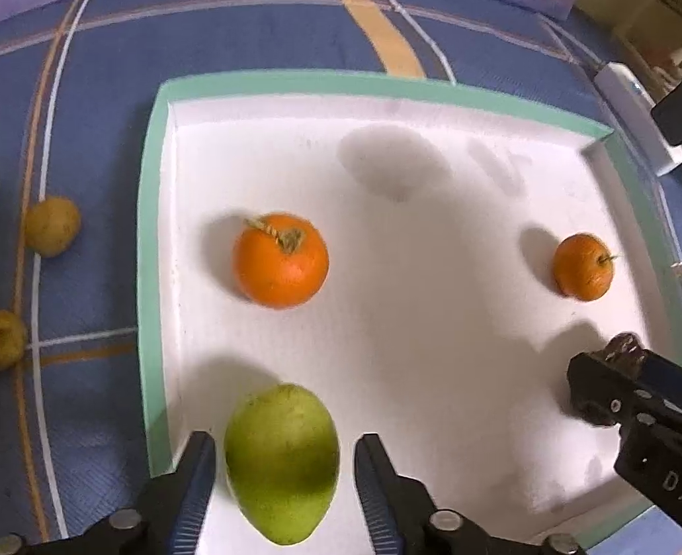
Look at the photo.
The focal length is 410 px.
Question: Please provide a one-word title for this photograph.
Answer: Fruit

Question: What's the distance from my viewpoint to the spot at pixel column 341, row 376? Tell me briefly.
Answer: Maybe 15.5 cm.

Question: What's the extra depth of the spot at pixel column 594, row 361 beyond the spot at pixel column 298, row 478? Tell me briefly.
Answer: Just about 5.9 cm.

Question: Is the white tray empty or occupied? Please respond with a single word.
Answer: Occupied

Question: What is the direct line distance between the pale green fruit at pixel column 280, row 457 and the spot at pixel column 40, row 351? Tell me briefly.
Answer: ~11.4 cm

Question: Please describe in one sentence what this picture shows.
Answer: A white tray with a green rim, resting on a blue striped cloth, holds two orange fruits and a green fruit, with black gripper fingers on either side of the green one and another black gripper at the right near a dark brown object.

